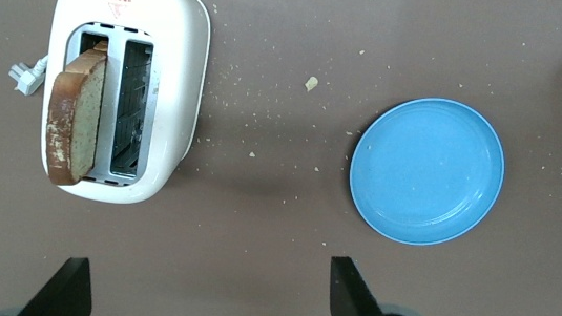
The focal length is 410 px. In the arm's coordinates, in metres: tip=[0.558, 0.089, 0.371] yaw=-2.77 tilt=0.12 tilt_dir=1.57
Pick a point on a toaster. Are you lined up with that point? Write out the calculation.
Toaster: pixel (134, 97)
Going straight down, the gripper lands at: (242, 102)
Error right in the image ≈ -0.108 m
Error up in the image ≈ 0.027 m
Image right, in the arm's axes = (cos(yaw), sin(yaw)) = (cos(-2.77), sin(-2.77)) = (-0.932, -0.363)
Image up, in the arm's axes = (-sin(yaw), cos(yaw)) = (0.363, -0.932)
Move = error right × image right + error up × image up = -0.108 × (-0.932, -0.363) + 0.027 × (0.363, -0.932) = (0.110, 0.014) m
Goal = tip + move = (0.558, 0.089) + (0.110, 0.014) = (0.668, 0.103) m
Length of the move = √(0.110² + 0.014²) = 0.111 m
Lined up (within 0.02 m)? 0.111 ≥ 0.02, so no
